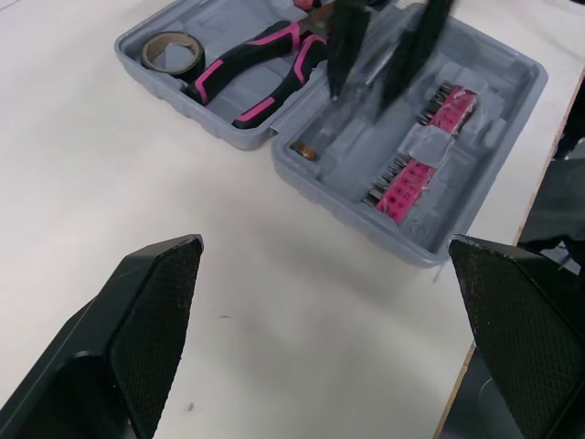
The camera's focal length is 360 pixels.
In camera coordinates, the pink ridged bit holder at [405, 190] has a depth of 21.0 centimeters.
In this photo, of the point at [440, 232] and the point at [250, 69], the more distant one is the point at [250, 69].
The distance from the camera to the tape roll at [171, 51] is 24.7 centimeters.
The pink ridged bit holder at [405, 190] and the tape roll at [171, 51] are 18.4 centimeters apart.
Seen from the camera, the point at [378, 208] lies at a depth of 20.3 centimeters.
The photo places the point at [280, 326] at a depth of 18.0 centimeters.
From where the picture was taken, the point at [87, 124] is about 22.3 centimeters away.
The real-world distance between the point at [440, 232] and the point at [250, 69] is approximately 16.4 centimeters.
